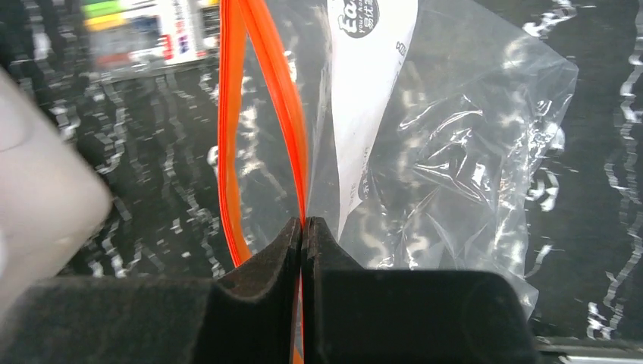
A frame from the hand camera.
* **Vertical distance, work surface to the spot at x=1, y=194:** 114 mm
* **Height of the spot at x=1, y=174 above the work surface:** 103 mm
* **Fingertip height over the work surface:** 173 mm
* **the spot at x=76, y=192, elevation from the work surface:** 48 mm
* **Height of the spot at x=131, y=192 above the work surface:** 0 mm
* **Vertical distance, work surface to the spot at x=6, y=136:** 73 mm
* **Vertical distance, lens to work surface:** 312 mm
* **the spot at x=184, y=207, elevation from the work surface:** 0 mm
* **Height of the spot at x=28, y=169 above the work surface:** 78 mm
